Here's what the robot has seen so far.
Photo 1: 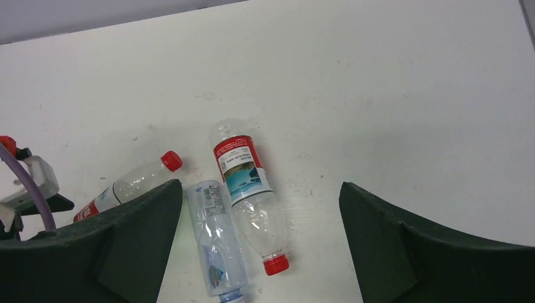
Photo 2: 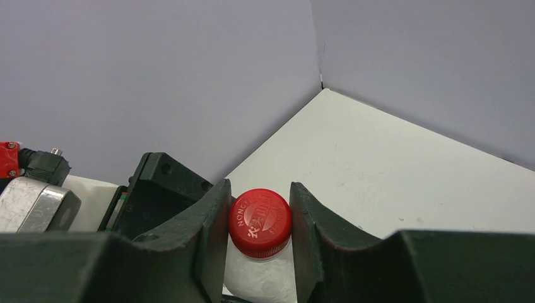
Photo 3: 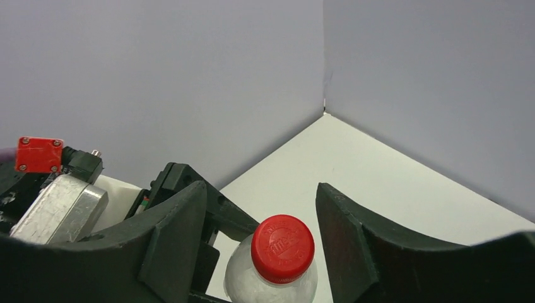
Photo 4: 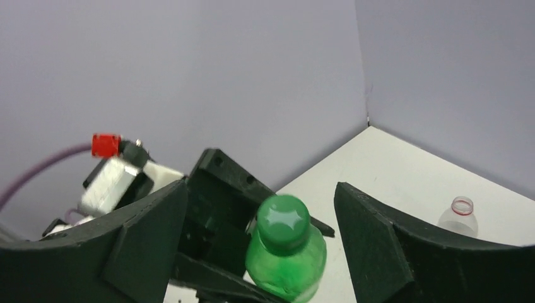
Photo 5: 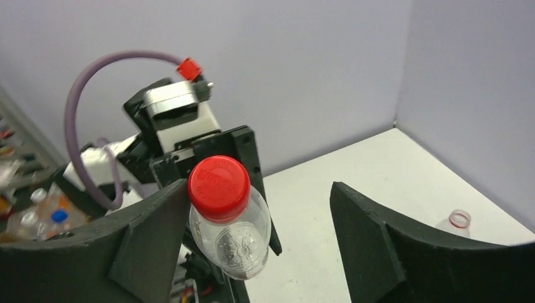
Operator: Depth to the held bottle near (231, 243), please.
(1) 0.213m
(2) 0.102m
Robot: 1
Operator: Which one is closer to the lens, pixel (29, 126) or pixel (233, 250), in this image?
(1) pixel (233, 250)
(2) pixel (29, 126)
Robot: 1
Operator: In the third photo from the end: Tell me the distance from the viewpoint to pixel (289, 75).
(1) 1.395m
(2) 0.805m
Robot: 2
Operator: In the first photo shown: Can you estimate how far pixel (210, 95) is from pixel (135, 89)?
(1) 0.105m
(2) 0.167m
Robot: 2
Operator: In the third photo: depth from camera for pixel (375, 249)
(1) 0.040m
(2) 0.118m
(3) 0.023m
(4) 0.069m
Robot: 4
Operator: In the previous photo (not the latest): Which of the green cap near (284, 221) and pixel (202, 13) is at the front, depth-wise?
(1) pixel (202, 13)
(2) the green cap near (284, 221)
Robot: 2
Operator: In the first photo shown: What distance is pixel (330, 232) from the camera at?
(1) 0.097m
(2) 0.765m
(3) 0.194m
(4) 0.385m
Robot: 4
